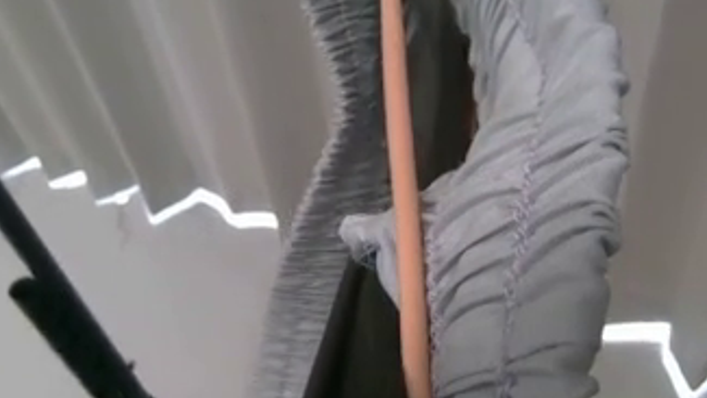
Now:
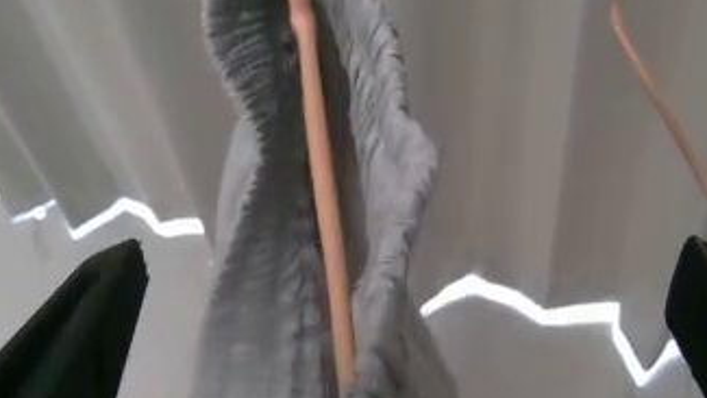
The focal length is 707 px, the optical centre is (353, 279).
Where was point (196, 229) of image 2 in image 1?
[269, 222]
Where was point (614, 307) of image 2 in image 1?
[665, 328]
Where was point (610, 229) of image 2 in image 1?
[667, 249]
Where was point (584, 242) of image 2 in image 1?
[640, 260]
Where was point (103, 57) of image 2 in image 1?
[200, 57]
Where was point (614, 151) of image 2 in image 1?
[677, 174]
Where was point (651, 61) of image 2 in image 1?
out of view
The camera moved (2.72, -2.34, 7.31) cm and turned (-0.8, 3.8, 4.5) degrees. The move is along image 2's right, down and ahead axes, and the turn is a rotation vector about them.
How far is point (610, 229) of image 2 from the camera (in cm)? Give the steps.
Match in image 1: (667, 249)
Lens distortion: small
With the camera's turn undone = (667, 249) rotated by (0.8, -3.8, -4.5) degrees = (609, 218)
Disparity in y = 218 - 229 = -11 px
Pixels from centre = 218 - 279 = -61 px
Depth = (focal length × move down - pixels from centre × move ahead) / disparity = (707 × (-2.34) - (-61) × 7.31) / (-11) = (-1654.38 - (-445.91)) / (-11) = -1208.47 / (-11) = 109.9 cm
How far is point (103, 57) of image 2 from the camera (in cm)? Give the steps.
Match in image 1: (200, 57)
Lens distortion: small
With the camera's turn undone = (200, 57) rotated by (0.8, -3.8, -4.5) degrees = (132, 57)
Disparity in x = 132 - 103 = 29 px
Pixels from centre = 132 - 353 = -221 px
Depth = (focal length × move right - pixels from centre × move ahead) / disparity = (707 × 2.72 - (-221) × 7.31) / 29 = (1923.04 - (-1615.51)) / 29 = 3538.55 / 29 = 122.0 cm
